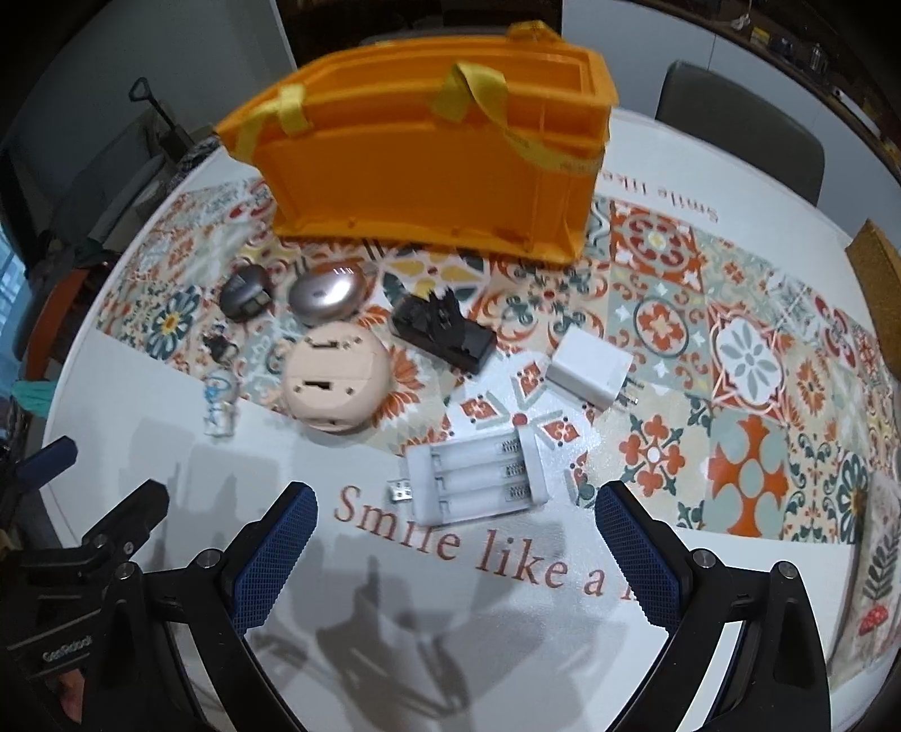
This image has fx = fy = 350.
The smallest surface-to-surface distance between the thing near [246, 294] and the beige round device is 8.5 centimetres.
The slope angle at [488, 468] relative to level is 4°.
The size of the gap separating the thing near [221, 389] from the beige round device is 6.7 centimetres.
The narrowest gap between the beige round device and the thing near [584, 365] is 9.4 centimetres.
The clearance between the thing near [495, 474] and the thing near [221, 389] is 13.1 centimetres.
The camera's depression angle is 64°.
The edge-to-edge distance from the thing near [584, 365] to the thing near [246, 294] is 22.4 centimetres.
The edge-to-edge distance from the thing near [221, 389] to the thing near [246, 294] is 1.6 centimetres.
